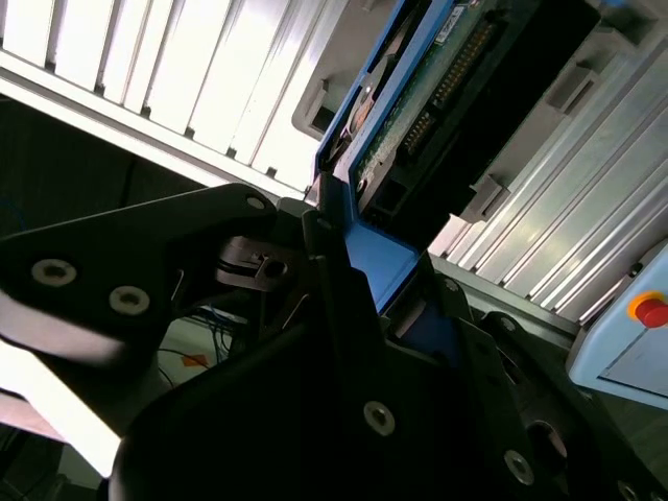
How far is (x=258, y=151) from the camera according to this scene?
1.235 ft

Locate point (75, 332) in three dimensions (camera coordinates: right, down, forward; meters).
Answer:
(-0.039, 0.013, 0.062)

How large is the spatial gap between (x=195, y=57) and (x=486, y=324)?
319 mm

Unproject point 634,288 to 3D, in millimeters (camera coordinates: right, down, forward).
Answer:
(305, 41, 414)

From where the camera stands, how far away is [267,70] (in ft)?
1.117

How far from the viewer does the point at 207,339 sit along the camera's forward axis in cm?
139.3

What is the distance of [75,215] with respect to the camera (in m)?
1.310

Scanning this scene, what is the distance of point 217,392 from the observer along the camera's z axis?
0.212 ft

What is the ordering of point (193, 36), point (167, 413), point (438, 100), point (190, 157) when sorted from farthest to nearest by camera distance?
point (190, 157) > point (193, 36) > point (438, 100) > point (167, 413)

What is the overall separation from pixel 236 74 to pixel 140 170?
102.3 cm

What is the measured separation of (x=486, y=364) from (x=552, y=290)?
42.7 cm

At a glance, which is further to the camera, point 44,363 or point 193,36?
point 193,36

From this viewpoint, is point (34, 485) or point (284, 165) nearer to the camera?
point (284, 165)

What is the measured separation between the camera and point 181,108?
355mm

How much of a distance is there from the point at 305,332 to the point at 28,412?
0.177 feet

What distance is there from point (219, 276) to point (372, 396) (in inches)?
2.05

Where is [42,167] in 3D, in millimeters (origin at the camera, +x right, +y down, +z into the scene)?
(-874, -242, 1229)

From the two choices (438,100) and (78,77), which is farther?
(78,77)

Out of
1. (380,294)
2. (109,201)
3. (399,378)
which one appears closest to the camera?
(399,378)

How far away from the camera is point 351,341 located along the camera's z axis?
78 mm

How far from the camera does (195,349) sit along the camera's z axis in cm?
141.1

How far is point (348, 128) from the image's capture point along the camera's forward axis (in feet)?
0.693

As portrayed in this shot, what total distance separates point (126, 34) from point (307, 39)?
0.471 feet
